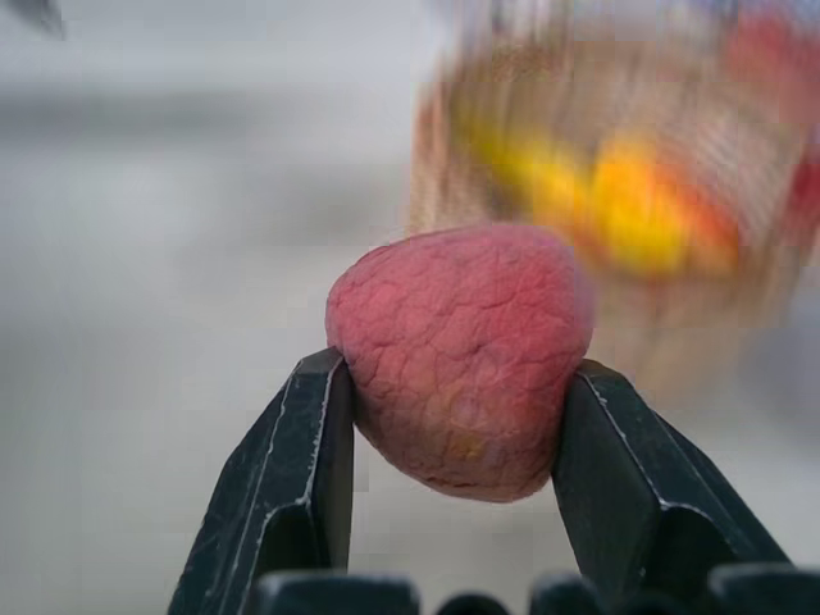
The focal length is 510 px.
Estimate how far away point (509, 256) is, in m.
0.085
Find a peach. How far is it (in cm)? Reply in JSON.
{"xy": [460, 360], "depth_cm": 7.9}
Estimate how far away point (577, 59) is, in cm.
29.9
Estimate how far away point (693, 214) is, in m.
0.279
